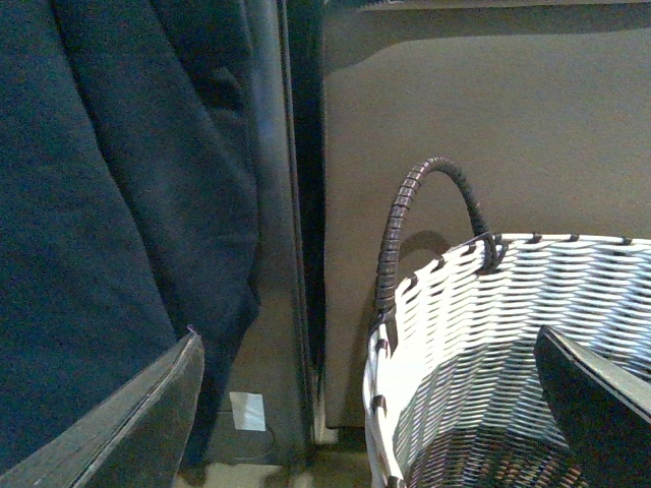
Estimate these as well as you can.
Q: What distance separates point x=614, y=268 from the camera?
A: about 339 millimeters
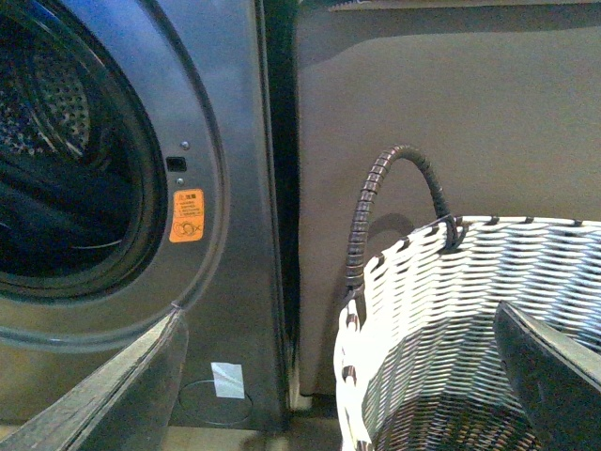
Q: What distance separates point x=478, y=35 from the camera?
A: about 295 millimeters
